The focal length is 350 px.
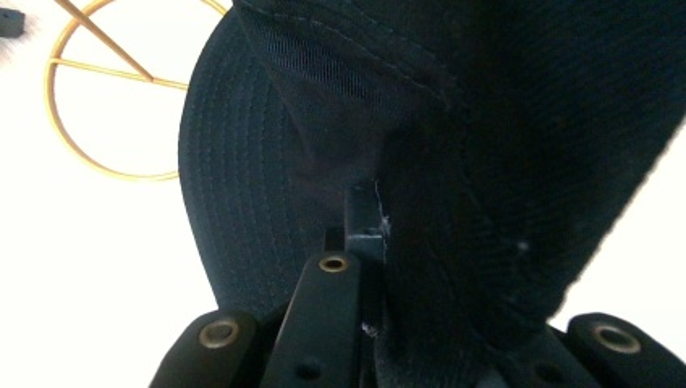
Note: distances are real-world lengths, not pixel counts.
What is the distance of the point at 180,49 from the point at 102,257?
17.2 cm

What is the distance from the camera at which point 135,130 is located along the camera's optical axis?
0.895 ft

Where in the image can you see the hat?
(452, 146)

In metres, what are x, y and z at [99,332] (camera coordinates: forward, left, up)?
(0.255, 0.178, -0.102)

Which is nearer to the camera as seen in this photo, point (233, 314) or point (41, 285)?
point (233, 314)

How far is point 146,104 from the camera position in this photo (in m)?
0.275

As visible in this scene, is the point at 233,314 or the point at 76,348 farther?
the point at 76,348

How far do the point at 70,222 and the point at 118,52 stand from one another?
0.132 metres

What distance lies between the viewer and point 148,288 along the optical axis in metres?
0.261

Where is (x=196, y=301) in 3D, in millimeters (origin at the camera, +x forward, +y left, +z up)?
(261, 109, -81)

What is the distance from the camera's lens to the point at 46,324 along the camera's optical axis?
25.5 centimetres

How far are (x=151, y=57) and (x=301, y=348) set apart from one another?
29.8 centimetres

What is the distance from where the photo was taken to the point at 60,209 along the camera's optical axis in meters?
0.264

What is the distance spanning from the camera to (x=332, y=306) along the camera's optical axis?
0.211 feet

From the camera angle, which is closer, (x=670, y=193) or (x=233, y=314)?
(x=233, y=314)

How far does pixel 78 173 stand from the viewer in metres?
0.268

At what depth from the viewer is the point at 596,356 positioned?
56mm

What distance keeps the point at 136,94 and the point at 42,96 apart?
7.1 centimetres
